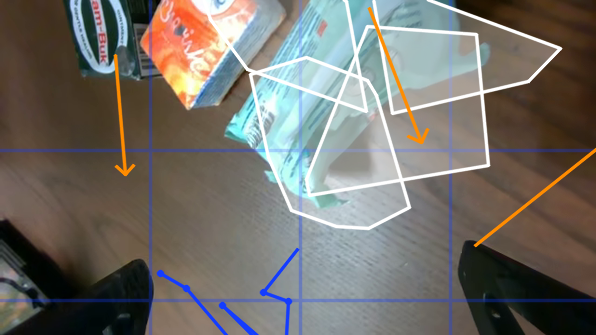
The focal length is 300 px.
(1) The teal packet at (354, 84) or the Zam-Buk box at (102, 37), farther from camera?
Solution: The Zam-Buk box lies farther out.
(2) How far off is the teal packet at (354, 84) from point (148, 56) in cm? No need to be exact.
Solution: 14 centimetres
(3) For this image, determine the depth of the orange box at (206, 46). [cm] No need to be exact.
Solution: I'd say 15 centimetres.
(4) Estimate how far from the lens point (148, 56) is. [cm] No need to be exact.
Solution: Looks like 18 centimetres.
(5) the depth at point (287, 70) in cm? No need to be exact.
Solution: I'd say 13 centimetres.
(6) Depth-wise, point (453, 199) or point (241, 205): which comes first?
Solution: Point (453, 199), by the look of it.
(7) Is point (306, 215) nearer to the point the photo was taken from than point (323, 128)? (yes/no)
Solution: no
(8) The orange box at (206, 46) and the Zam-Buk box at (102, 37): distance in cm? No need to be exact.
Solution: That's roughly 9 centimetres.
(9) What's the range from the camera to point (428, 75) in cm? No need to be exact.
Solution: 10 centimetres.
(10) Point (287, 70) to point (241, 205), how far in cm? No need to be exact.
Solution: I'd say 11 centimetres.
